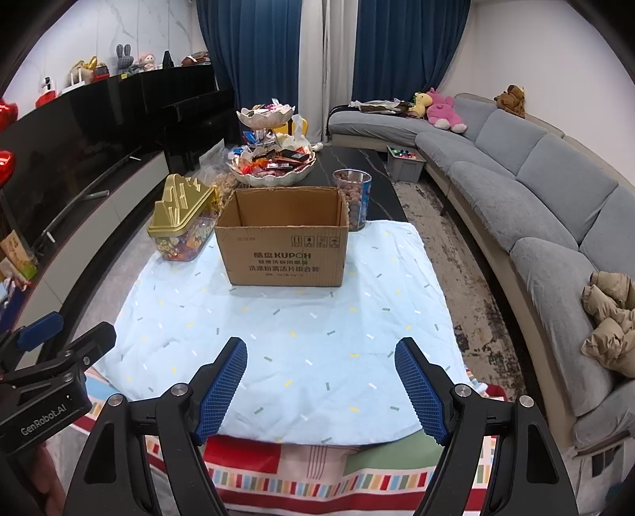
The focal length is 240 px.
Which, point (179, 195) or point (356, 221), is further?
point (356, 221)

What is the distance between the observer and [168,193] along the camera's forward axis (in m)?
0.476

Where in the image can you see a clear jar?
[354,199]

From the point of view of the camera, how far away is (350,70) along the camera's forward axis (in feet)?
6.471

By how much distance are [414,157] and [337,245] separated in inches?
66.71

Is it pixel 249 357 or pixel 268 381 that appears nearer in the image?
pixel 268 381

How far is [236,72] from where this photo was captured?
190.0 centimetres

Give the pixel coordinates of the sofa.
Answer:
(536, 206)

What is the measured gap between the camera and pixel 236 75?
6.308ft

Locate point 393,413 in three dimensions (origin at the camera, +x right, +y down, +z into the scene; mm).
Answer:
(111, 216, 320)

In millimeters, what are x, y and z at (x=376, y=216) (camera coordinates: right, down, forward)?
(163, -168, 695)

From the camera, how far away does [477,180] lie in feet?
3.199

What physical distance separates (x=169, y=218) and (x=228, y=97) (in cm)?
244.0

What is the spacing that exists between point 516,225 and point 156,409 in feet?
3.637

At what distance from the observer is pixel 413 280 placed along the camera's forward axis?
51.2cm

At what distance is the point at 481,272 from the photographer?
1.097 metres

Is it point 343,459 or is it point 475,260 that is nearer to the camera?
point 343,459

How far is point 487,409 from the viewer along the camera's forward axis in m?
0.064

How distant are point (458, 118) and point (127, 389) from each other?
2772 mm

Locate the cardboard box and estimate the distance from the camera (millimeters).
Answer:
(283, 254), 430 millimeters
